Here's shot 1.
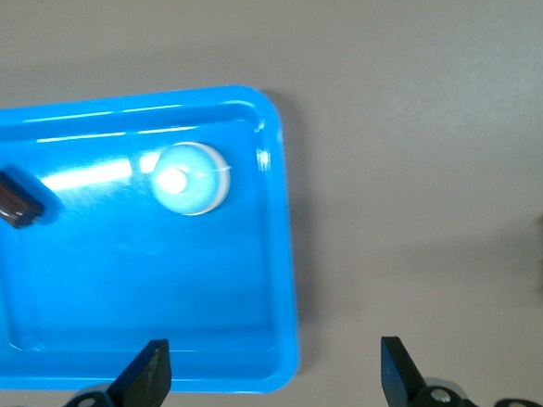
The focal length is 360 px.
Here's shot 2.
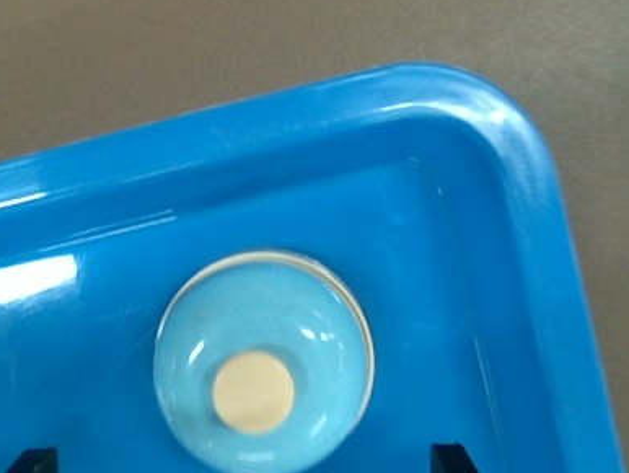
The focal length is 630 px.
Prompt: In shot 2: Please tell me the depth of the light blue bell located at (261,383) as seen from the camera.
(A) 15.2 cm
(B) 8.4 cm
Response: (A) 15.2 cm

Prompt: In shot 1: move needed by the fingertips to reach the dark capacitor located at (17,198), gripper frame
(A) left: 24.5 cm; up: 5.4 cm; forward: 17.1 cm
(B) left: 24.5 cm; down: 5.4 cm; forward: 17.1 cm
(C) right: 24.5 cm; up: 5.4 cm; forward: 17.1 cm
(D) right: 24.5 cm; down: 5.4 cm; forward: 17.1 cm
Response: (A) left: 24.5 cm; up: 5.4 cm; forward: 17.1 cm

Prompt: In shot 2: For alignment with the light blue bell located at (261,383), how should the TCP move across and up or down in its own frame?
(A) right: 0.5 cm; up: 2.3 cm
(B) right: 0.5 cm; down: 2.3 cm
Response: (A) right: 0.5 cm; up: 2.3 cm

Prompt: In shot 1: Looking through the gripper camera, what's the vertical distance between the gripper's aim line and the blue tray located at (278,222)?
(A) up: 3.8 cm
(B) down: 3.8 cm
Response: (A) up: 3.8 cm

